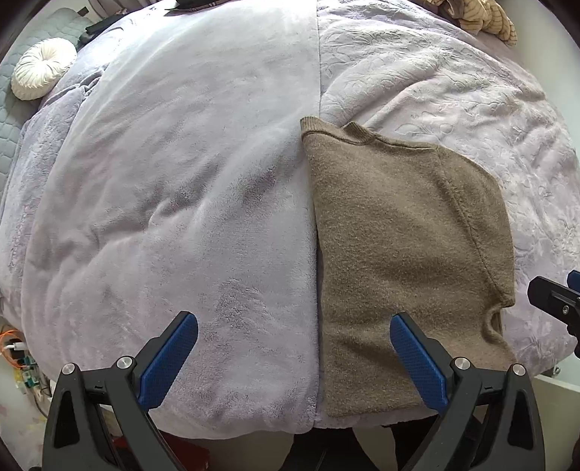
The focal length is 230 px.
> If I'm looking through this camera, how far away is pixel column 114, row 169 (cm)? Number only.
25.6
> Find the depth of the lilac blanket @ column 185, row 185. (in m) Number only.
0.241
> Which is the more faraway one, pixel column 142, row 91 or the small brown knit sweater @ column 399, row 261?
pixel column 142, row 91
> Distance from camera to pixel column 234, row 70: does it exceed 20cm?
yes
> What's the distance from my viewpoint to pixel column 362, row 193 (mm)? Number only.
190
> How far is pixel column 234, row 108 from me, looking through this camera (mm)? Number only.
263
